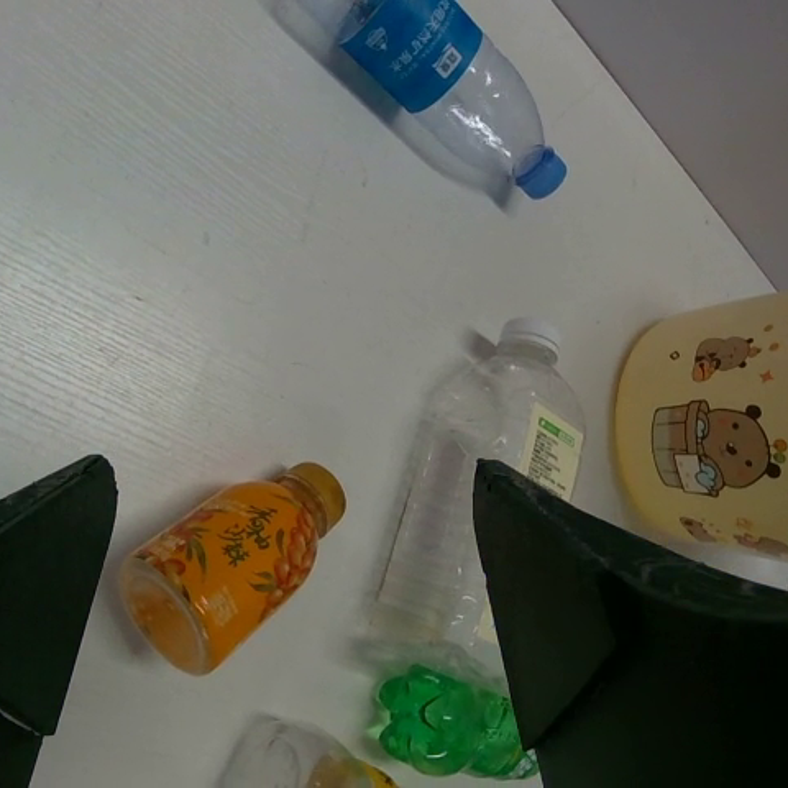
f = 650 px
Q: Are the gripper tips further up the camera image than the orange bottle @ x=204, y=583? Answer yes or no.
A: yes
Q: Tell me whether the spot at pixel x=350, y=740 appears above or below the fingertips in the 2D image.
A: below
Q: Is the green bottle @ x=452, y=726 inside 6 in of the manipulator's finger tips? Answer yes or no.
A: no
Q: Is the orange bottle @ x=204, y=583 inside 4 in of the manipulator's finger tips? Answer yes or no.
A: no
